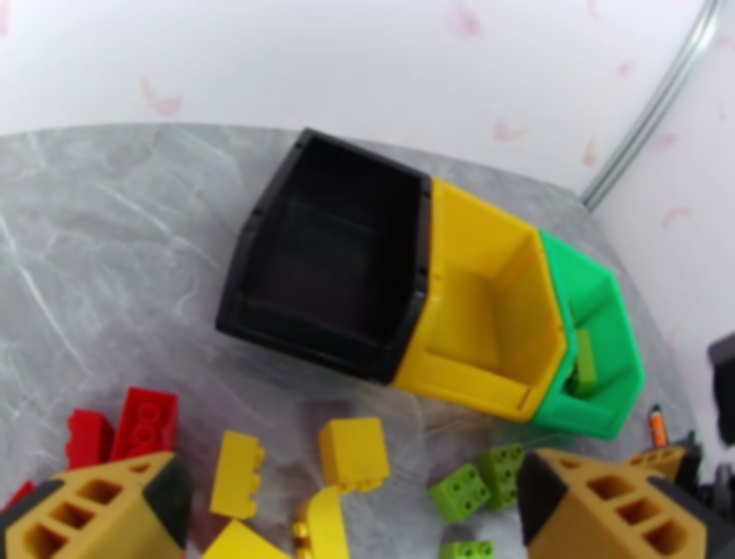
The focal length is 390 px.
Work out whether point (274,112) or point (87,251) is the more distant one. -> point (274,112)
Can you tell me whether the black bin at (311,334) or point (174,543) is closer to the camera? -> point (174,543)
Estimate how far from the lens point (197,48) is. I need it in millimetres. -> ~324 millimetres
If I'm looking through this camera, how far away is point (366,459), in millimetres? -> ~209 millimetres
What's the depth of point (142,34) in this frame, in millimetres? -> ~286 millimetres
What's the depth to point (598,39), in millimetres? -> ~390 millimetres
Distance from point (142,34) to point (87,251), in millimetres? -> ~240 millimetres
